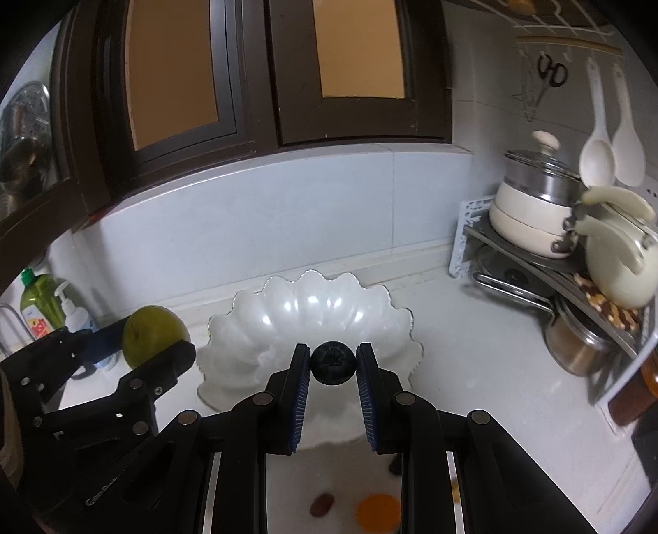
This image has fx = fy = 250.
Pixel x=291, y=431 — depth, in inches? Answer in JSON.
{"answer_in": 2.7}

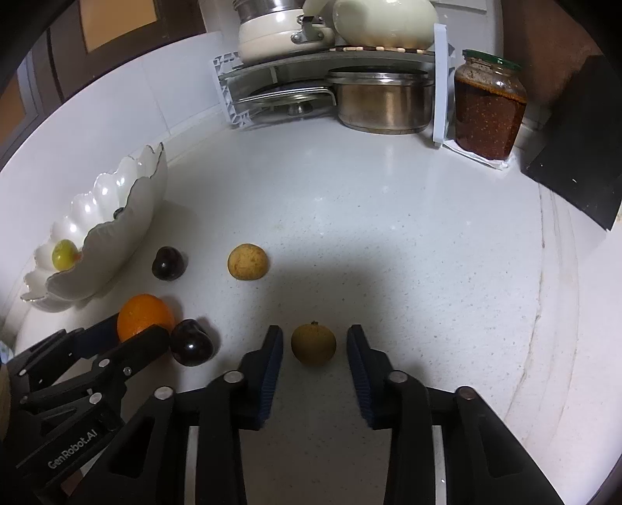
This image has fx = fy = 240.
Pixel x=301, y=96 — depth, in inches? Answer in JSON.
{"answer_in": 12.3}

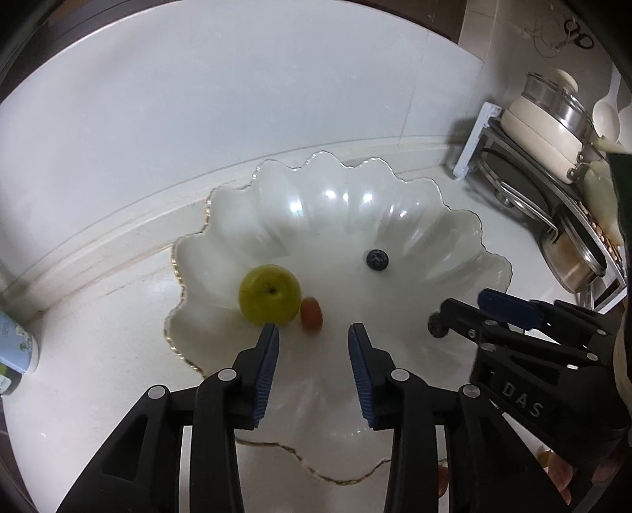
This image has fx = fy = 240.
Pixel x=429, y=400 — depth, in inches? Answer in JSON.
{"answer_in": 2.4}

